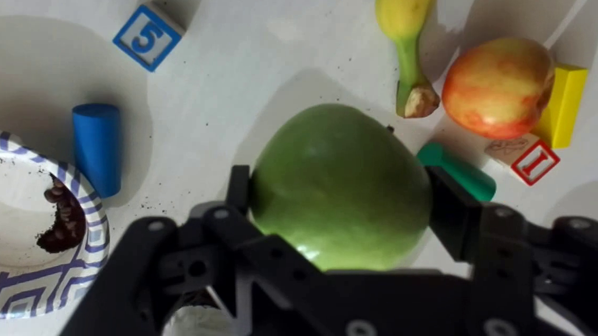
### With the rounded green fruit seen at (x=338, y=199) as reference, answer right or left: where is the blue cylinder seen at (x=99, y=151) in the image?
left

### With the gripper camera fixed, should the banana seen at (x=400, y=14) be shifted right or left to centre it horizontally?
left

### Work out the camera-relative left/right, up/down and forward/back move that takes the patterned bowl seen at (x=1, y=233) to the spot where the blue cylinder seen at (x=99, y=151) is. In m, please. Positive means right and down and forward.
[0.093, -0.063, -0.042]

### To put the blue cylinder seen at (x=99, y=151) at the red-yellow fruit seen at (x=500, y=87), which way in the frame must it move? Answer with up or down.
up

